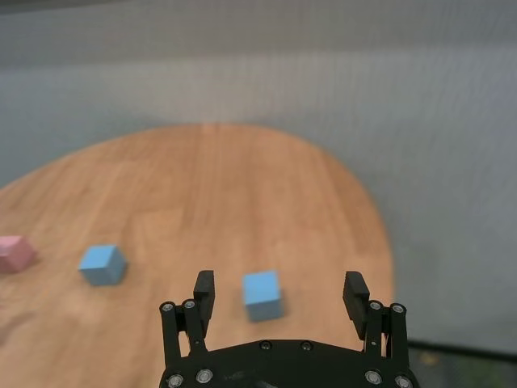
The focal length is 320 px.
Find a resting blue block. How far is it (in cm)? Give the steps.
Location: (262, 299)
Edges: (258, 272), (265, 319)
Size in the image = √((265 − 258)² + (319 − 272)²) = 48 px
Actual size ≈ 4.1 cm
Distance from the camera = focal length × actual size ÷ size in the image = 320 × 4.1 ÷ 48 = 27.3 cm
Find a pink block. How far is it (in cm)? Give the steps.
Location: (17, 254)
Edges: (17, 236), (17, 271)
Size in the image = 271 − 236 = 35 px
Actual size ≈ 4.0 cm
Distance from the camera = focal length × actual size ÷ size in the image = 320 × 4.0 ÷ 35 = 36.6 cm
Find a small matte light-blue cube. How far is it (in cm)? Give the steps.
Location: (102, 264)
Edges: (102, 246), (102, 284)
Size in the image = 284 − 246 = 38 px
Actual size ≈ 4.0 cm
Distance from the camera = focal length × actual size ÷ size in the image = 320 × 4.0 ÷ 38 = 33.7 cm
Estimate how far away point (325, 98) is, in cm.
52.5
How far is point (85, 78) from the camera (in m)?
0.596
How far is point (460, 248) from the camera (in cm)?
67.2
